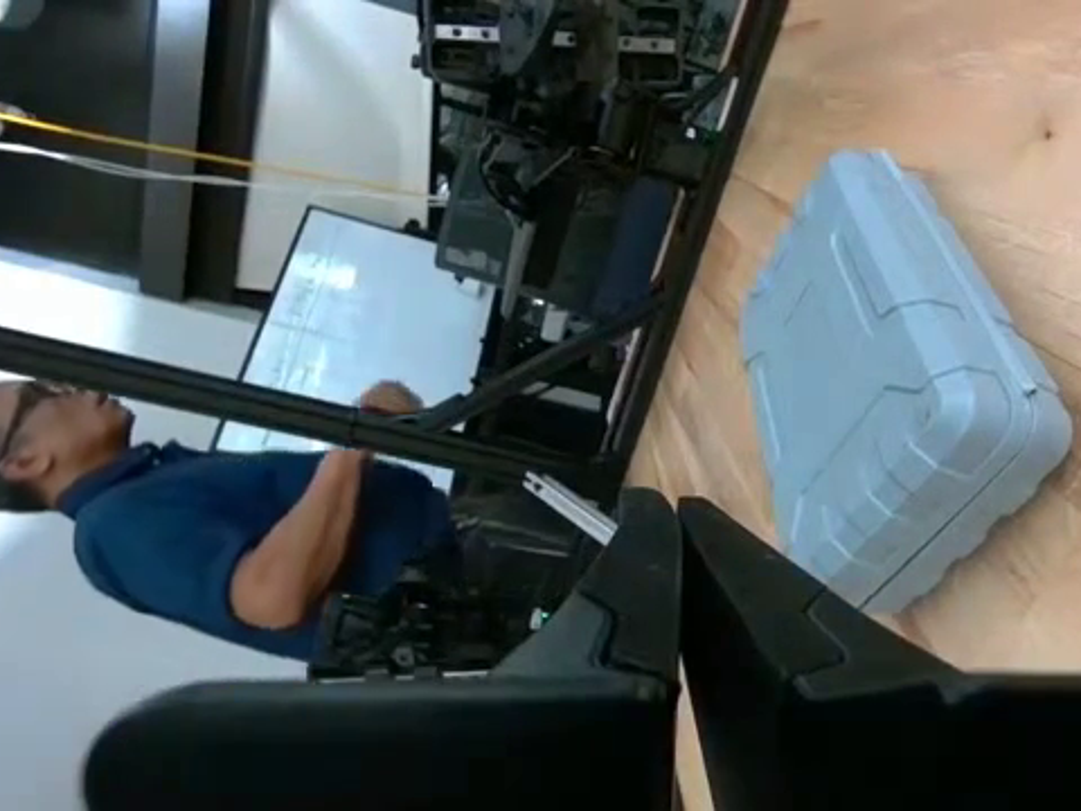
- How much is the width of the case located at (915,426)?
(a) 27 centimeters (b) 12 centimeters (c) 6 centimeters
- (b)
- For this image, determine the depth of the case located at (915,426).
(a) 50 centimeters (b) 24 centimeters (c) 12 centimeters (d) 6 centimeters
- (b)
